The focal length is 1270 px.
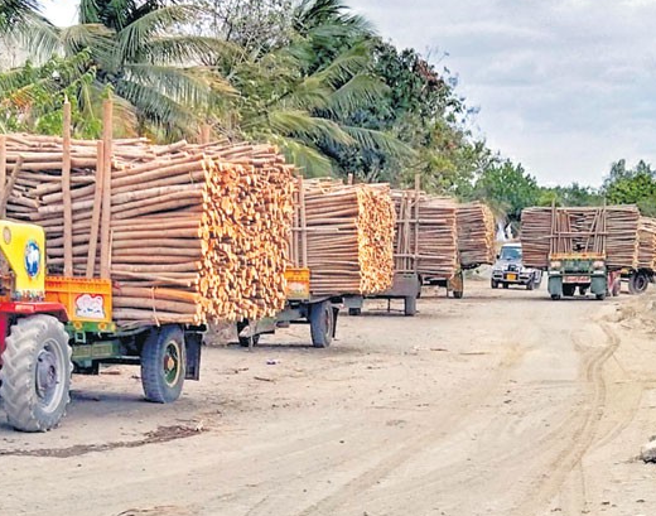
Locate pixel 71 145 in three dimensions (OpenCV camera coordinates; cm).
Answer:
(-282, -123, 1396)

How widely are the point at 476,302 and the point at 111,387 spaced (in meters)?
25.2

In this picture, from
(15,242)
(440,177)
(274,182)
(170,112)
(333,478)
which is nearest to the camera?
(333,478)

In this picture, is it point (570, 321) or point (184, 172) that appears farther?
point (570, 321)

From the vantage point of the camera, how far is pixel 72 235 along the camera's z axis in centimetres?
1365

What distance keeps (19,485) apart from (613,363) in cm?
1272

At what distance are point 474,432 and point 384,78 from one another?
32893 millimetres

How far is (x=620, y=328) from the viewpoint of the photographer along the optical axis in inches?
1126

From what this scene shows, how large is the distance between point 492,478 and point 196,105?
19.7m

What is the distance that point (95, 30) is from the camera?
27.9m

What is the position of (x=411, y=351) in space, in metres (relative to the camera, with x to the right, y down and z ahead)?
(1.48, 1.65, 22.55)

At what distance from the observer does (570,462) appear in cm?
1110

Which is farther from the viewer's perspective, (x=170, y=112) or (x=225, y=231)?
(x=170, y=112)

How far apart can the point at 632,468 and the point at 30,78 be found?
15.1 m

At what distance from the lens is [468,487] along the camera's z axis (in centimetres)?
989

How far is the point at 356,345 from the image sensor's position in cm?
2386

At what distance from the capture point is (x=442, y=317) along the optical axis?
3229 cm

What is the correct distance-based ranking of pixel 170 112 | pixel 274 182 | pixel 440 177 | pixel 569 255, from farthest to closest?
pixel 440 177, pixel 569 255, pixel 170 112, pixel 274 182

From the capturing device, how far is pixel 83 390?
15.9m

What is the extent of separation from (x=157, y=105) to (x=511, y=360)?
37.1 feet

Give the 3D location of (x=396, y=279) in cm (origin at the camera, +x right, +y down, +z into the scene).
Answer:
(173, 54, 3202)

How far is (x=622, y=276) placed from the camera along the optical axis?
50.4 metres

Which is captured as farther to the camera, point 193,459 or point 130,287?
point 130,287
